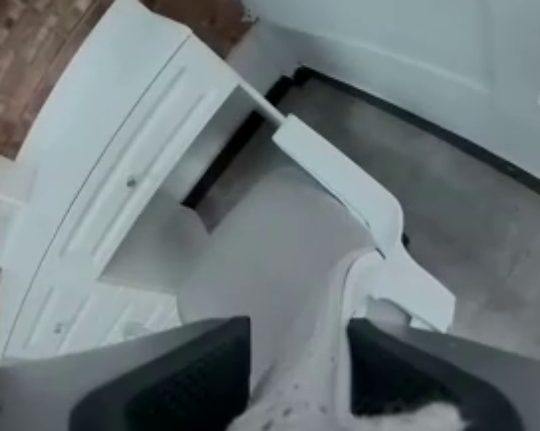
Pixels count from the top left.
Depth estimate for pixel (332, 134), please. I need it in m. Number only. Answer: 1.118
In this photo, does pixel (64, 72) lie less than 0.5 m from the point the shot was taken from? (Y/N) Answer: N
